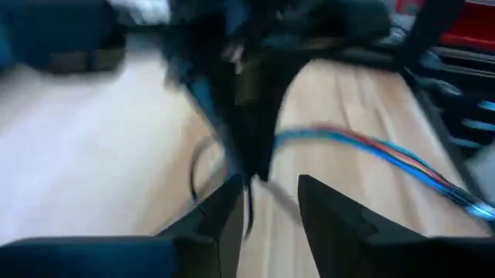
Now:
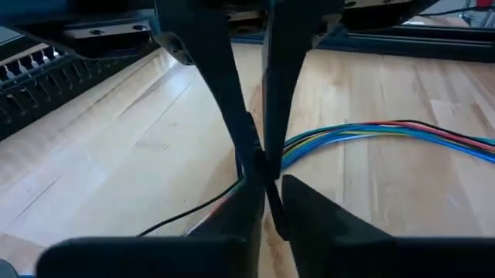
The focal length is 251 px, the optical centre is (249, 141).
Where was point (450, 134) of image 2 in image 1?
[357, 135]
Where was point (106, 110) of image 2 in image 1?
[38, 120]
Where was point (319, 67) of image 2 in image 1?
hidden
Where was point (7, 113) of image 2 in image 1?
out of view
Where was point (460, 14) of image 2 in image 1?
hidden
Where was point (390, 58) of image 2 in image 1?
[316, 64]
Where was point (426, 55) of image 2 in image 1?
[344, 63]
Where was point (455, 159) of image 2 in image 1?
[360, 156]
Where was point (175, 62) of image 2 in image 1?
hidden
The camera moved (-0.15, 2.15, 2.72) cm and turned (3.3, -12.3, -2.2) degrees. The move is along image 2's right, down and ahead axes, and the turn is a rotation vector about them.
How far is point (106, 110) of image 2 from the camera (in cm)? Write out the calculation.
In image 1: (38, 120)
Lens distortion: small
Without the rotation = (38, 120) rotated by (-3.3, 12.3, 2.2) degrees = (118, 130)
Disparity in y = 130 - 110 = 20 px
Pixels from centre = 130 - 141 = -11 px
Depth = (focal length · move down - pixels from centre · move ahead) / disparity = (251 · 2.15 - (-11) · 2.72) / 20 = (539.65 - (-29.92)) / 20 = 569.57 / 20 = 28.5 cm
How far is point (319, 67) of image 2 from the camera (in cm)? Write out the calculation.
In image 1: hidden, so can't triangulate
Depth ≈ 34.0 cm
